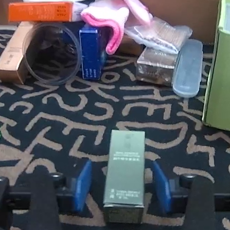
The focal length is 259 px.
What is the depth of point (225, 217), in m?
0.131
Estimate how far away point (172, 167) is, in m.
0.179
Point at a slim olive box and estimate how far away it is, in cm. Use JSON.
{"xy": [124, 174], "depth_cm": 13.0}
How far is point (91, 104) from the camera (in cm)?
24.2
